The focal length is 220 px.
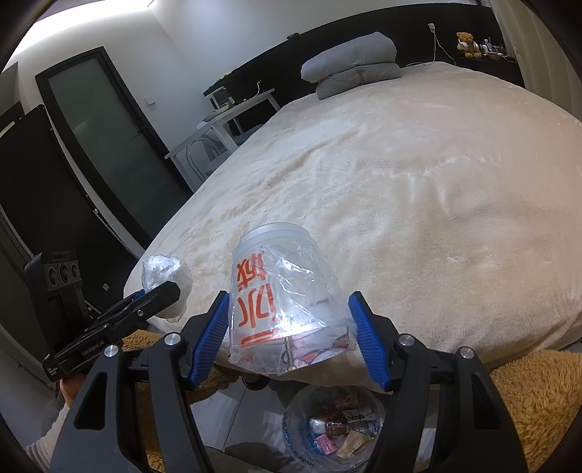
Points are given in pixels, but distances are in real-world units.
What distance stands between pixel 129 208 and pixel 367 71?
183.3 cm

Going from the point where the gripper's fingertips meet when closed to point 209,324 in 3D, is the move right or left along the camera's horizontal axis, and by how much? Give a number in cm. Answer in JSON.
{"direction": "left", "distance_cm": 3.4}

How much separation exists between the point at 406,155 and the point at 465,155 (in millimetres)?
107

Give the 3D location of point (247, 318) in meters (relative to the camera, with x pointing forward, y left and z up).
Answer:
(0.088, 0.017, -0.032)

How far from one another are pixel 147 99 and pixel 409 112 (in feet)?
6.304

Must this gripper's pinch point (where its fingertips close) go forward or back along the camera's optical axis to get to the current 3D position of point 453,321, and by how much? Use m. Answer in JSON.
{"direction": "forward", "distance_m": 0.024}

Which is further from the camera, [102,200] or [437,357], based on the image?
[102,200]

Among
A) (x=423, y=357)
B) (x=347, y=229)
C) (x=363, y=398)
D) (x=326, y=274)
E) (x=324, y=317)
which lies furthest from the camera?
(x=363, y=398)

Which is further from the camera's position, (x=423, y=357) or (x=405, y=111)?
(x=405, y=111)

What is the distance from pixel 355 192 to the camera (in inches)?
12.66

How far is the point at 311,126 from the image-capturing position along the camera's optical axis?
75.6 centimetres

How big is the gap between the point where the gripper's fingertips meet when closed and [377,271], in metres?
0.133

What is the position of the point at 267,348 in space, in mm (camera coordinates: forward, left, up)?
(80, 8, -41)

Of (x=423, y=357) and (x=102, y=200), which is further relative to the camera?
(x=102, y=200)

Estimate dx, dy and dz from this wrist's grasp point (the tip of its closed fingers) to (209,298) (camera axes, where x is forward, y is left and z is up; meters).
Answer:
(0.209, 0.129, -0.057)

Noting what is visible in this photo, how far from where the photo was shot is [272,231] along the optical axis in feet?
0.411

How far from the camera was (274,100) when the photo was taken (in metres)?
1.793

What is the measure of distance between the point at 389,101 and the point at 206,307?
2.683 feet

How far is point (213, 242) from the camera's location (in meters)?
0.413

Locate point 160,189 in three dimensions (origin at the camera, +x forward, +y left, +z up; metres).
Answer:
(1.468, 0.972, 0.392)

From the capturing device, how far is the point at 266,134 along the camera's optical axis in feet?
3.404

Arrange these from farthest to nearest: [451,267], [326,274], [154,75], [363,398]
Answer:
1. [154,75]
2. [363,398]
3. [451,267]
4. [326,274]

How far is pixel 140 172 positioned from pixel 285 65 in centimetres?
150.1

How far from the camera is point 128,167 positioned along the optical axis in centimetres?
124.1

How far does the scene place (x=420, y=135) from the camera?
0.349 m

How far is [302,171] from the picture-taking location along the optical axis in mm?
461

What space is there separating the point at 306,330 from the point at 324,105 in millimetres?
1236
